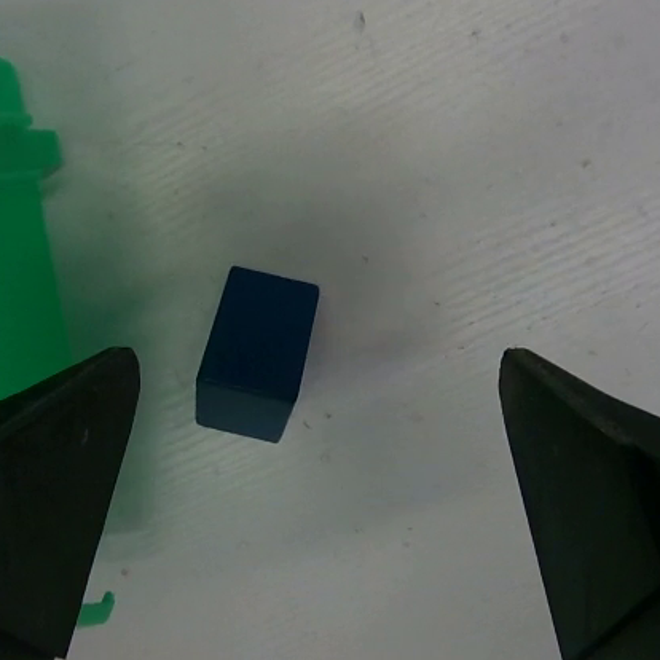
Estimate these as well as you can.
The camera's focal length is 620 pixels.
[request] width of the dark blue block?
[reply] About 0.028m
[request] What's the range from the camera to the dark blue block?
[reply] About 0.180m
[request] how long the dark blue block is?
[reply] About 0.052m
